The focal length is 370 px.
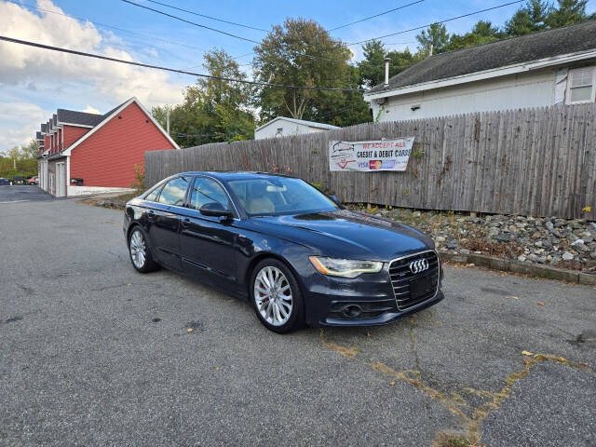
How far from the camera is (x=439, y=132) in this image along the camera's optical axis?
809cm

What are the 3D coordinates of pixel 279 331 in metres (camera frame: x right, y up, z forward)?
(-0.16, -0.95, 3.32)

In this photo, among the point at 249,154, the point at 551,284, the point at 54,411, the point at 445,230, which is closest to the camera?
the point at 54,411

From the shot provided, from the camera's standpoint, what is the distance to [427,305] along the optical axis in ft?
11.0

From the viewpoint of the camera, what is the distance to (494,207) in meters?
7.39

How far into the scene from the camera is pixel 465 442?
2.03m

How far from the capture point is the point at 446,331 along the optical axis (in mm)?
3453

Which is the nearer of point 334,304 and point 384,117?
point 334,304

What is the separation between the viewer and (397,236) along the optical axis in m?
3.43

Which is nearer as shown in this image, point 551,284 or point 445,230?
point 551,284

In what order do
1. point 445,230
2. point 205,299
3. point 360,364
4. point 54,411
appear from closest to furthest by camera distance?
1. point 54,411
2. point 360,364
3. point 205,299
4. point 445,230

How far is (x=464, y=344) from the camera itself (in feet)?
10.5

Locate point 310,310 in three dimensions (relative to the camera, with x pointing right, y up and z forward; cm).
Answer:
(10, -72, 310)

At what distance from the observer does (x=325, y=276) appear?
3023 millimetres

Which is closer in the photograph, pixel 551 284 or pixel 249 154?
pixel 551 284

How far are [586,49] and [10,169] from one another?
299 ft

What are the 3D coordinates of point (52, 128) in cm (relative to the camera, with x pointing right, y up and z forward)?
(-2239, 871, 3422)

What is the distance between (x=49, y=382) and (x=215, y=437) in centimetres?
136

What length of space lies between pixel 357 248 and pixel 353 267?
0.18 metres

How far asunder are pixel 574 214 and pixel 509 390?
210 inches

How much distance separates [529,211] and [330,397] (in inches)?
246

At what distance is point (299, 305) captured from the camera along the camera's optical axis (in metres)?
3.15

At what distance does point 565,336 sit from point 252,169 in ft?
35.2
